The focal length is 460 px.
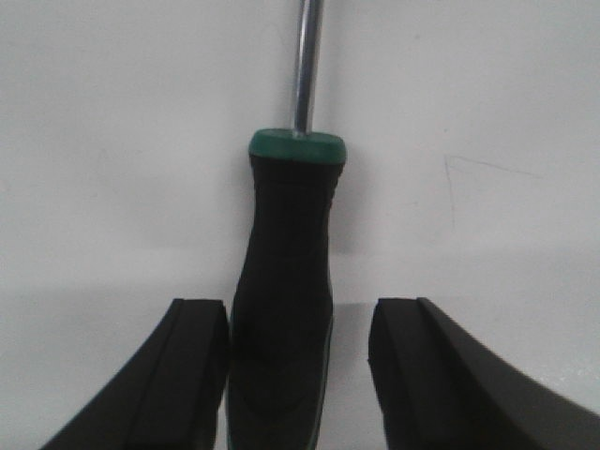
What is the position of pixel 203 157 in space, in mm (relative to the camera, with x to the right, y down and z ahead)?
(-26, -15, 129)

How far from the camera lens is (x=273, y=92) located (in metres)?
0.12

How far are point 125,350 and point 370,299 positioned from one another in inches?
2.94

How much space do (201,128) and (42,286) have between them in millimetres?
65

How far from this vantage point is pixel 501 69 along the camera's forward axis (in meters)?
0.12

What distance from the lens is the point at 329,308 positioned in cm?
11.6

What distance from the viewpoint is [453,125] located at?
0.13 metres

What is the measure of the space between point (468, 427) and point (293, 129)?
0.253 ft

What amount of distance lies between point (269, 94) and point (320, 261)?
0.154 feet

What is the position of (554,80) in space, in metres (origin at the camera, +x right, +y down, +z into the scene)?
(0.069, -0.035, 0.127)

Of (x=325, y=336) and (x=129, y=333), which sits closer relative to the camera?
(x=325, y=336)

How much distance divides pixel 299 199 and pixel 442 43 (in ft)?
0.19

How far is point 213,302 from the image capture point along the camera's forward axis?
0.11 m

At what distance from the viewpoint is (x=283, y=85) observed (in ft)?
0.41

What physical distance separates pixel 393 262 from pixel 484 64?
60mm

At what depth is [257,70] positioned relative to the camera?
123 mm

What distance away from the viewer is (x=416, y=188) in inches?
5.18

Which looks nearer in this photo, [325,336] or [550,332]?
[325,336]

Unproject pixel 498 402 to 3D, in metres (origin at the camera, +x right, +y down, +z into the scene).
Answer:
(0.029, 0.028, 0.069)

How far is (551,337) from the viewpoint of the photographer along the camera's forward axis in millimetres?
141
